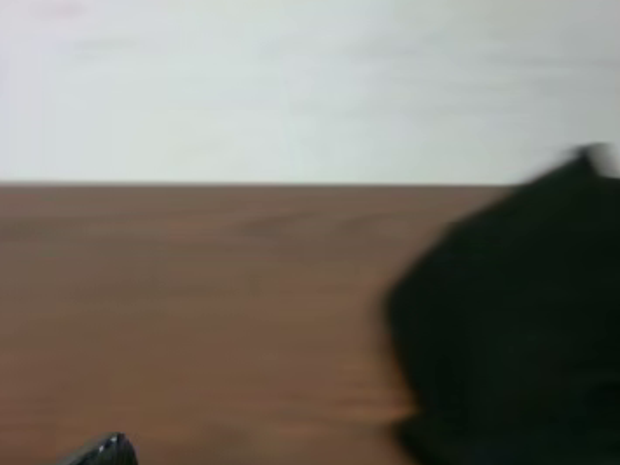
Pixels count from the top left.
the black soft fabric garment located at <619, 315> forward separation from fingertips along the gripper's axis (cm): 29.4
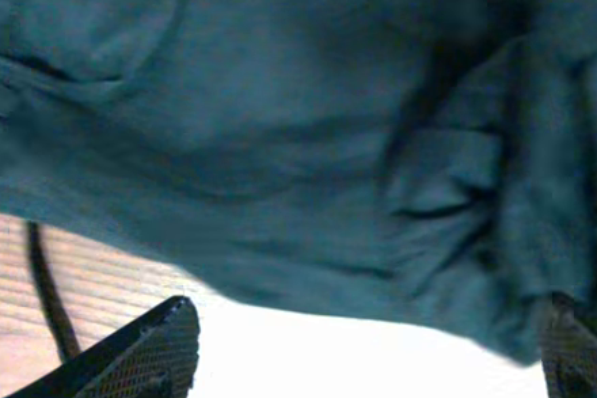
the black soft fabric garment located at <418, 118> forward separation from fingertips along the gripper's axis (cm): 15.4
